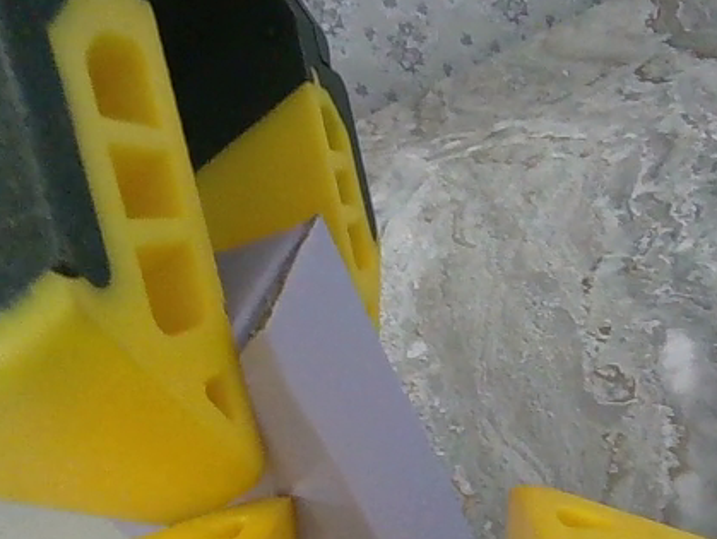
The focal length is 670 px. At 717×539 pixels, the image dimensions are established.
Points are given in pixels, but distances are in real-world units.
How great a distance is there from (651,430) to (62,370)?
204 millimetres

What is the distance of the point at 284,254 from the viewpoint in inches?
4.19

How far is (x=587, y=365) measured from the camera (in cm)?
25.4

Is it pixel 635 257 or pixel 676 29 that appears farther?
pixel 676 29

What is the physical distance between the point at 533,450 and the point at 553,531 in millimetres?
166

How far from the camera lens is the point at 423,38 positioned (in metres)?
0.654

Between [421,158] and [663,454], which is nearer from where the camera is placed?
[663,454]

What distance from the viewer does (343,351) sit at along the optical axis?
0.353ft

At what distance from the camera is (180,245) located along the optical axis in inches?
3.06

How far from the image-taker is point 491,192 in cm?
40.0

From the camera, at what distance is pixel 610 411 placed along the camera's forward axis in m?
0.232

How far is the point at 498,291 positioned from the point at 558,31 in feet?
1.242

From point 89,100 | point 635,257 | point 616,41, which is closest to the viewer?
point 89,100

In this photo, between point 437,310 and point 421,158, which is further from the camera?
point 421,158

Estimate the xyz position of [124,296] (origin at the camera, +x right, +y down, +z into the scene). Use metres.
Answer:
(-0.022, 0.003, 0.065)

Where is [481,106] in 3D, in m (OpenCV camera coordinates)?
(0.097, -0.128, 0.520)

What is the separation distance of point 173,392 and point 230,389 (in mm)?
12

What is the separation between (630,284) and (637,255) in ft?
0.067

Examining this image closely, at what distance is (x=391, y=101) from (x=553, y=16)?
0.613 feet

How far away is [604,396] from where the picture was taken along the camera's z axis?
9.38 inches

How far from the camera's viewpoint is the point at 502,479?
0.749 ft

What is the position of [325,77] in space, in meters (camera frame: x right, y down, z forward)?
(-0.007, -0.040, 0.139)

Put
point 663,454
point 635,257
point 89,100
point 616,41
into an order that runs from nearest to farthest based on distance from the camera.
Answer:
point 89,100
point 663,454
point 635,257
point 616,41
